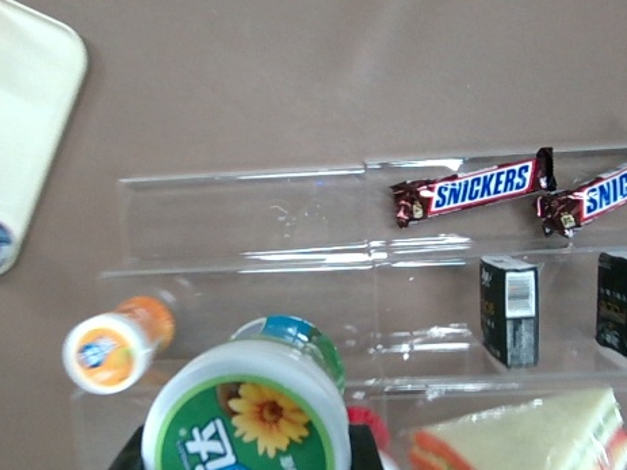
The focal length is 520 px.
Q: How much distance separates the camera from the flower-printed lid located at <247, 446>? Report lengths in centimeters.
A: The flower-printed lid located at <247, 446> sits about 12.6 centimeters away.
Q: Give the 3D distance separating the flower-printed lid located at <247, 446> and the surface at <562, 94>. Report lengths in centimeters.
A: About 48.0 centimeters, straight-line.
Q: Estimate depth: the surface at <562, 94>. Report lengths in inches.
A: 19.5 inches from the camera.
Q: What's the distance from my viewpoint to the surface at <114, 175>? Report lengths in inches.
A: It's 20.2 inches away.
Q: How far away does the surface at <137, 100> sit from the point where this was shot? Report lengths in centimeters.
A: Close to 50.7 centimeters.
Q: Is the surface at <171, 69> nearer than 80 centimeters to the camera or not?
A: yep
